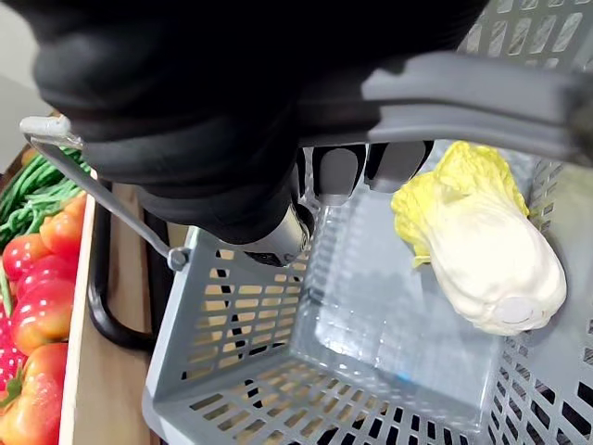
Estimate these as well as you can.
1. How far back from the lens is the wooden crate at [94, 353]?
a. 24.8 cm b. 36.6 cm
a
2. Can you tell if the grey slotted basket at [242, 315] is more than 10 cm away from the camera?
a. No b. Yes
b
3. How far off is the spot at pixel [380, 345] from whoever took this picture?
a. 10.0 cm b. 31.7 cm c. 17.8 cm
b
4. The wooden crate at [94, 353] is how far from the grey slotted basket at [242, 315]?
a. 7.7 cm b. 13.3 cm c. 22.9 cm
b
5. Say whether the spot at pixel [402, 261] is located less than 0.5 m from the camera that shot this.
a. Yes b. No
a
